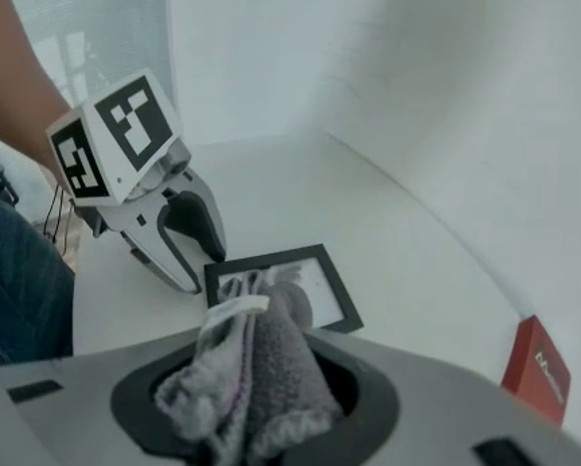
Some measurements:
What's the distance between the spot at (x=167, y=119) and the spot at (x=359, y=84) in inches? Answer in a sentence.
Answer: A string stretched from the spot at (x=167, y=119) to the spot at (x=359, y=84) would measure 18.4 in.
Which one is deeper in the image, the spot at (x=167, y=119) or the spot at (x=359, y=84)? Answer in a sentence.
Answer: Given the spot at (x=359, y=84) and the spot at (x=167, y=119), the farther one from the lens is the spot at (x=359, y=84).
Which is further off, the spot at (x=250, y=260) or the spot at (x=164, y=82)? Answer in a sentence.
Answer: Of the spot at (x=250, y=260) and the spot at (x=164, y=82), the more distant from the viewpoint is the spot at (x=164, y=82).
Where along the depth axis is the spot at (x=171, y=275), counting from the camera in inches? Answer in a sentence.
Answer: The estimated depth of the spot at (x=171, y=275) from the camera is 6.4 in.
